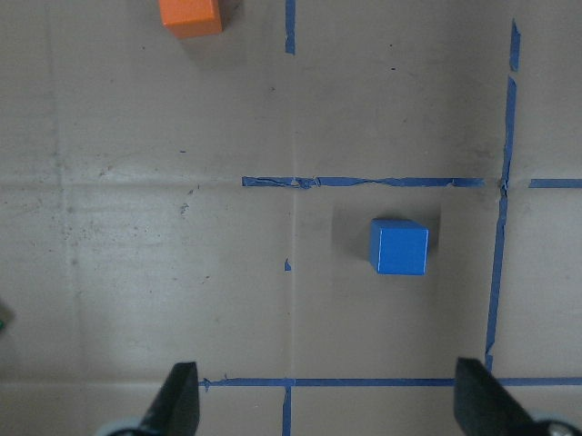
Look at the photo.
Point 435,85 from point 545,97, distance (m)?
0.119
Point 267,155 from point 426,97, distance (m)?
0.179
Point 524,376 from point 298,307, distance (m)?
0.283
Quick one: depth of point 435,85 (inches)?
17.6
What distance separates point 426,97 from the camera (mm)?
449
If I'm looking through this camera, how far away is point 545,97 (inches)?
17.7
